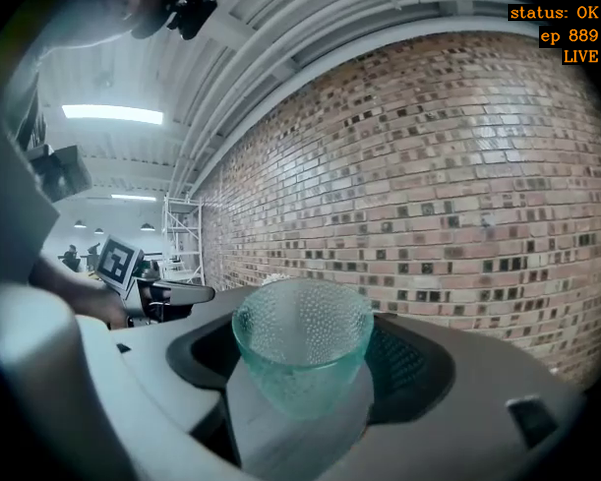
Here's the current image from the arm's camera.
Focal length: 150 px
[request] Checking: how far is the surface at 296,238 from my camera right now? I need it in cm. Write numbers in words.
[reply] ninety-three centimetres
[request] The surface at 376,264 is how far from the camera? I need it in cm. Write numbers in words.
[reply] sixty-two centimetres
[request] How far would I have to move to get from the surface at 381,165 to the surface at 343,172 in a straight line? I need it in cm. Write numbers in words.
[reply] nineteen centimetres
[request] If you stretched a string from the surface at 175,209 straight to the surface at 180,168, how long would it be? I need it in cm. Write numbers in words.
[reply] seventy-five centimetres
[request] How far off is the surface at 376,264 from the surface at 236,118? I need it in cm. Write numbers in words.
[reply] two hundred forty-three centimetres
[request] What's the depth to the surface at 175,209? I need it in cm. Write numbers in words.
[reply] two hundred twenty-five centimetres
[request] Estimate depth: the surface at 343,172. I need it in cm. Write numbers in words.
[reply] seventy-one centimetres
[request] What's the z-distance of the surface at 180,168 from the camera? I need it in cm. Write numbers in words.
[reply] two hundred fourteen centimetres
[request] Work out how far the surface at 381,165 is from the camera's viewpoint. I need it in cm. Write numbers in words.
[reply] fifty-nine centimetres
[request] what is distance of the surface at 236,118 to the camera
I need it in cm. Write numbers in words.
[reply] one hundred sixty-four centimetres
